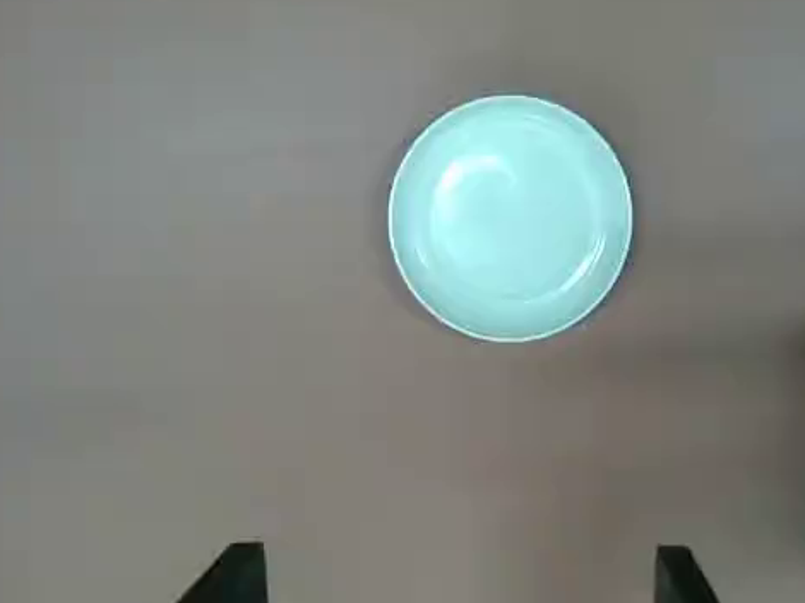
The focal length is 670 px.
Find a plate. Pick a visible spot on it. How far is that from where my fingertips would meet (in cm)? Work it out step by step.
Where the fingertips would meet: at (464, 555), depth ≈ 15.6 cm
Plate: at (509, 194), depth ≈ 55.4 cm
Forward = object depth − fingertip depth = 55.4 − 15.6 = 39.8 cm
Right of the fingertips ≈ 1.6 cm
Down from the fingertips ≈ -17.2 cm
Straight-line distance = √(forward² + right² + down²) = √(39.8² + 1.6² + (-17.2)²) = 43.4 cm
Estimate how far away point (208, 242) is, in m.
0.574
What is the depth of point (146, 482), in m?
0.626
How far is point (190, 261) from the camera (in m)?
0.578
